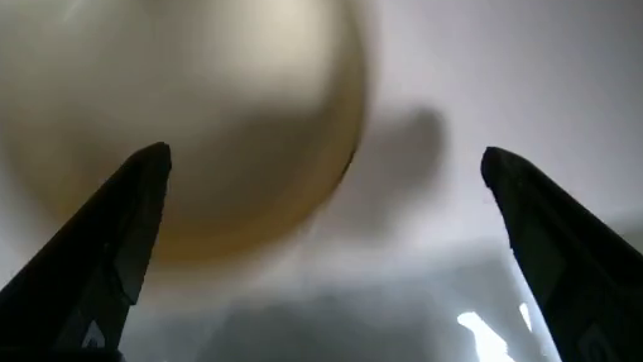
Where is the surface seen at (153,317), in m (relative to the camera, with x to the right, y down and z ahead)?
(-0.066, 0.053, 0.161)

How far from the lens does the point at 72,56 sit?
16.5cm

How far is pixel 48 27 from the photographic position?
158 millimetres

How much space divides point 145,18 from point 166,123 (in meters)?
0.043

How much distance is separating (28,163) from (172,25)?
0.082 meters

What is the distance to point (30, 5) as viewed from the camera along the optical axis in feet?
0.517

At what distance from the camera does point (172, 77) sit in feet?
0.536

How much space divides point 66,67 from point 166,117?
0.048m

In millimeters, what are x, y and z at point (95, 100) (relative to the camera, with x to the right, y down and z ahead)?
(-94, -33, 166)

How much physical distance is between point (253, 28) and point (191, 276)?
100 mm

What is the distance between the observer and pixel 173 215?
167mm

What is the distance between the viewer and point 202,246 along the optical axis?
16.4 centimetres

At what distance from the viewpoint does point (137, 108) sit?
165 mm

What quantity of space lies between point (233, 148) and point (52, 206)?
0.266 feet

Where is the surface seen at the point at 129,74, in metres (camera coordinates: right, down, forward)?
(-0.079, -0.044, 0.164)

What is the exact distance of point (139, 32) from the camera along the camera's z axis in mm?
161

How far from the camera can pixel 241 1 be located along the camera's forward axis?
0.158 meters

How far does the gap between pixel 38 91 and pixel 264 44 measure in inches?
3.68
